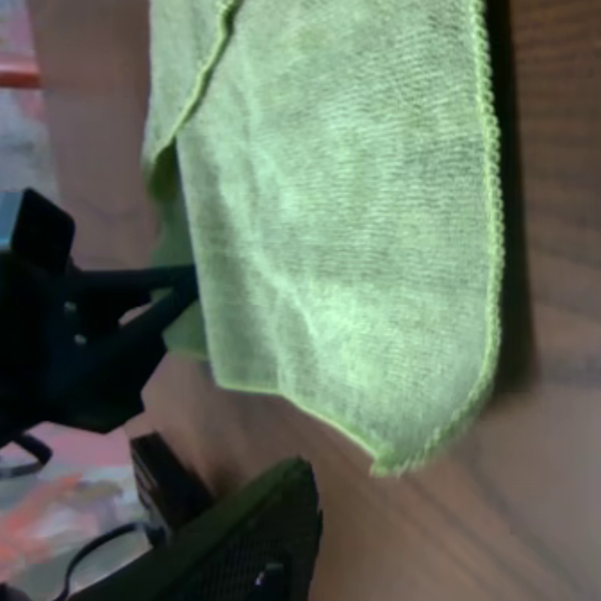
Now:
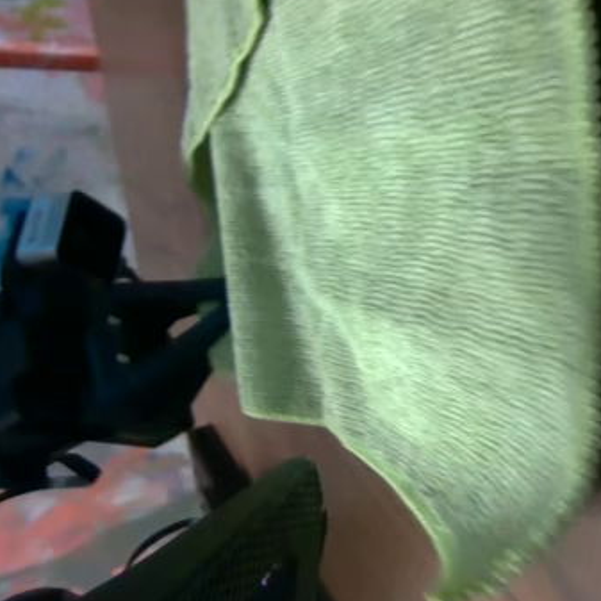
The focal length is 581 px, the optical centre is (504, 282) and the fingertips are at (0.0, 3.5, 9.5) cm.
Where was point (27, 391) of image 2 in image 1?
out of view
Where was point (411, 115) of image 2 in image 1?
[358, 108]
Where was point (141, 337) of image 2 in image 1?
[95, 324]
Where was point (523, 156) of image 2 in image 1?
[444, 135]
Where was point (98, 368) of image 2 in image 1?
[56, 348]
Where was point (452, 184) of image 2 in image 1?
[391, 162]
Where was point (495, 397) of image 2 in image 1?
[426, 330]
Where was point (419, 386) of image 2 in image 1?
[365, 336]
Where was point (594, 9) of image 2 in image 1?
[487, 28]
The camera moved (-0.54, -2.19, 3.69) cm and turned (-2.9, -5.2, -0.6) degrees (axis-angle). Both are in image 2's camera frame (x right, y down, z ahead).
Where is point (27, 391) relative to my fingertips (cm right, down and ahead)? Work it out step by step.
In image 1: out of view, so can't triangulate
Depth ≈ 24.6 cm
Right of the camera ≈ -20.5 cm
Down from the camera ≈ 4.7 cm
From the fingertips = (right, down, depth) - fingertips = (-20.5, 4.7, 24.6) - (0.0, 3.5, 9.5) = (-20.5, 1.2, 15.1) cm
Between the fingers? no
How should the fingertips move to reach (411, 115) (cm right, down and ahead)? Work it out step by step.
In image 1: (358, 108)
Lens distortion: small
With the camera's turn undone = (358, 108) rotated by (2.9, 5.2, 0.6) degrees = (413, 78)
Parallax in y = 78 - 115 = -37 px
Pixels from centre = 78 - 282 = -204 px
Depth = (focal length * move down - pixels from centre * move ahead) / parallax = (581 * (-2.19) - (-204) * 3.69) / (-37) = (-1272.39 - (-752.76)) / (-37) = -519.63 / (-37) = 14.0 cm
Right of the camera = (x - centre x) * depth / focal length = (411 - 504) * 14.0 / 581 = -2.2 cm
Down from the camera = (y - centre y) * depth / focal length = (115 - 282) * 14.0 / 581 = -4.0 cm
From the fingertips = (right, down, depth) - fingertips = (-2.2, -4.0, 14.0) - (0.0, 3.5, 9.5) = (-2.2, -7.5, 4.5) cm
Between the fingers? no
